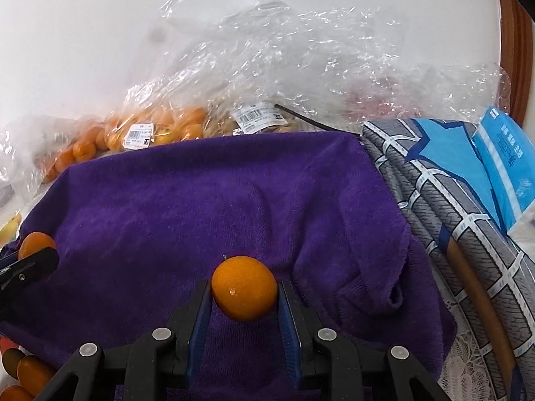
<question>will need to grip the small orange located at (242,284), how wide is it
(Unit: inches) Just the number.</question>
<answer>1.1</answer>
<question>Tell me the distance from the viewpoint to the purple towel located at (140,225). (Unit: inches) Just the number.</question>
<answer>7.9</answer>
